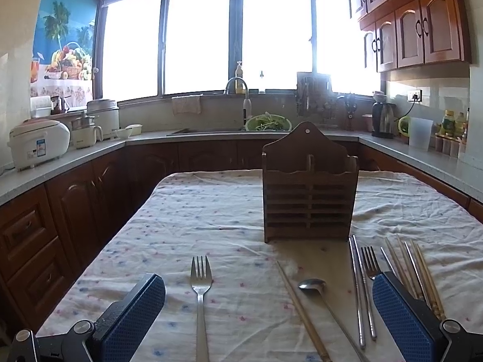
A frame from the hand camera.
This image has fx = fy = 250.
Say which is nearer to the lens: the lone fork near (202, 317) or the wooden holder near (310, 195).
the lone fork
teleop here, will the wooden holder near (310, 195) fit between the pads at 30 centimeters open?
yes
